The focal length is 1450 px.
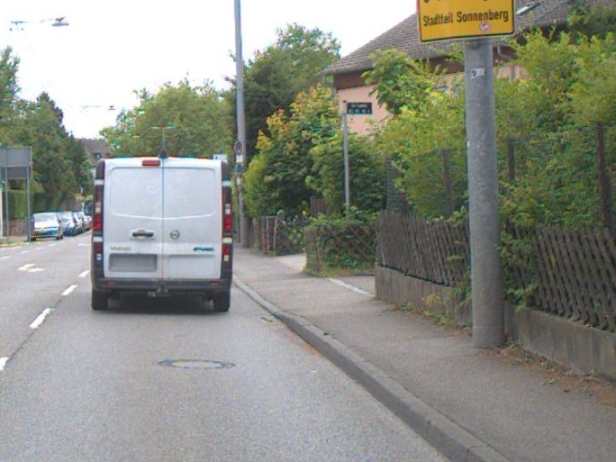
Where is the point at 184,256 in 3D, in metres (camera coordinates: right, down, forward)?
(-1.54, 0.30, 18.10)

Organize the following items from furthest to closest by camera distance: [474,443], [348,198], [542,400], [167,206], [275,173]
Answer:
[275,173]
[348,198]
[167,206]
[542,400]
[474,443]

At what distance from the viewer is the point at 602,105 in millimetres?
12283

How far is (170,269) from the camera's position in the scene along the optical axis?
59.2ft

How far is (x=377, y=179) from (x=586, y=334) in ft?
54.5

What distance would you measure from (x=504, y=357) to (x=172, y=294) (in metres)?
6.66

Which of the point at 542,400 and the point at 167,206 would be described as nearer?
the point at 542,400

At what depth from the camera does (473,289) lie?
1431cm

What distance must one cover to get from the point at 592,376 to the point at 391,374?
1.54 meters

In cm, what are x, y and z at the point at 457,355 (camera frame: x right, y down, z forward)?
(122, 97, 1222)

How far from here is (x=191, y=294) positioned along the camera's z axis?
712 inches

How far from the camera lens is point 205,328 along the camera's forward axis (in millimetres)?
16272

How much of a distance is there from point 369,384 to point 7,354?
363 centimetres

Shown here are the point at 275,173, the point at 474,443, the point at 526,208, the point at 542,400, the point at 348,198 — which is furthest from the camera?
the point at 275,173

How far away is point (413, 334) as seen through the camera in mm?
14019

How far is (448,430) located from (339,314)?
8.02 m

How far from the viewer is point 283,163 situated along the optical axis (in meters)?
40.4

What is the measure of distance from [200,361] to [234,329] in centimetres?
333

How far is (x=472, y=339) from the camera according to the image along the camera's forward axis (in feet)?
42.6

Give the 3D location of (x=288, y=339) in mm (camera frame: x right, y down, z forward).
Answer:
(-215, 1077, 15365)

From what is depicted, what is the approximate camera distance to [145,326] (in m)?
16.4
